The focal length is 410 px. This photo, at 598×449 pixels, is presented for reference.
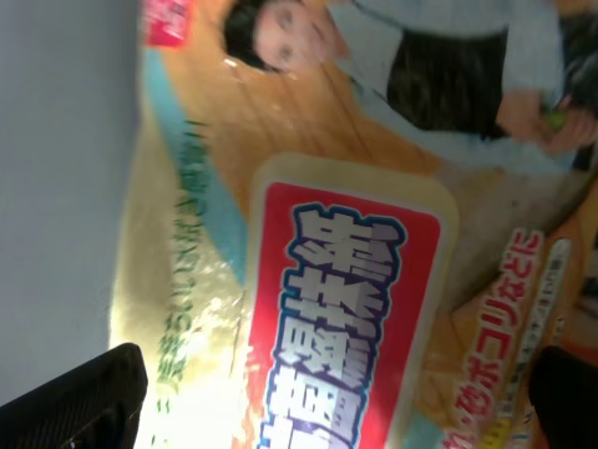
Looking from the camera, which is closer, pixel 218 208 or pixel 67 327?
pixel 218 208

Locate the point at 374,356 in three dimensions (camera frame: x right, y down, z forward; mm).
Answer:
(18, 31, 95)

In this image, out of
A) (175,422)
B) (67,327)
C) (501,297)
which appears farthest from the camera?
(67,327)

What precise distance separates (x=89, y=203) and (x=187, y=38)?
62 mm

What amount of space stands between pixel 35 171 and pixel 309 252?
90mm

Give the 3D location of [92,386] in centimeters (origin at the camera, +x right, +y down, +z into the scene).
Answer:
(-4.1, 3.2, 8.4)

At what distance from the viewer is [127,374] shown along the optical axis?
98mm

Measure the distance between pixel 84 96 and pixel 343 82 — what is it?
80 mm

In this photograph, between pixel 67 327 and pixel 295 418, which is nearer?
pixel 295 418

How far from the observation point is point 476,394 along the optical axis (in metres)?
0.090

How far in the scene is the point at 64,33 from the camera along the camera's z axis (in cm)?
12.0

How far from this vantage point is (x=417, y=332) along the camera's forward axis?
0.301 ft

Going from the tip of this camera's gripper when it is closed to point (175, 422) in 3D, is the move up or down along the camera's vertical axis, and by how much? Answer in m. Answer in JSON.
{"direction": "down", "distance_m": 0.019}

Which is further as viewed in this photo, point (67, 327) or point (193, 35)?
point (67, 327)

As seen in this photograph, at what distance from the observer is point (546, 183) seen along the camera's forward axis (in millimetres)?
83

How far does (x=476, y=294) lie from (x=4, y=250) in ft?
0.449

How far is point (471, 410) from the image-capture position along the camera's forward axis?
9.1 cm

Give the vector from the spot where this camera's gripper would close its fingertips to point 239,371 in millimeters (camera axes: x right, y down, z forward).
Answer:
(-23, 3, 9)

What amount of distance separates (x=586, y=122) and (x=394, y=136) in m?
0.042

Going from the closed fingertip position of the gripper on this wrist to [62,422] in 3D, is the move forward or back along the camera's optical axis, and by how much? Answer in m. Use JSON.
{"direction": "back", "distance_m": 0.019}

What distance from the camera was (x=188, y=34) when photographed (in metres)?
0.094

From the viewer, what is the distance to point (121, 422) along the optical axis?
0.310ft

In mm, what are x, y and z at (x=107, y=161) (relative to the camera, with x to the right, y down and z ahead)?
(-57, -19, 126)

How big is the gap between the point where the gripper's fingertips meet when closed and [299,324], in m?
0.013

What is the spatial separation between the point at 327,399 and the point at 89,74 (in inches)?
4.40

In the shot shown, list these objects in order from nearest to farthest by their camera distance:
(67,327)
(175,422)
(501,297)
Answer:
(501,297)
(175,422)
(67,327)

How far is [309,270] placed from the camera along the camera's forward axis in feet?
0.314
